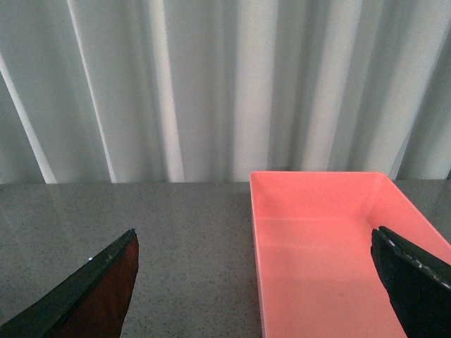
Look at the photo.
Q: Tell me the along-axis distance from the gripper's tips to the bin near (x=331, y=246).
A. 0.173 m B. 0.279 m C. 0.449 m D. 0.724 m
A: B.
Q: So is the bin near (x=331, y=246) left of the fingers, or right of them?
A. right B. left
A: A.
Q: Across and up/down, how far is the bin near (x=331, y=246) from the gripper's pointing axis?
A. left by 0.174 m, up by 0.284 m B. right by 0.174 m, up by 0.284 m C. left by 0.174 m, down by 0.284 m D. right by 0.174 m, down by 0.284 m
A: D.
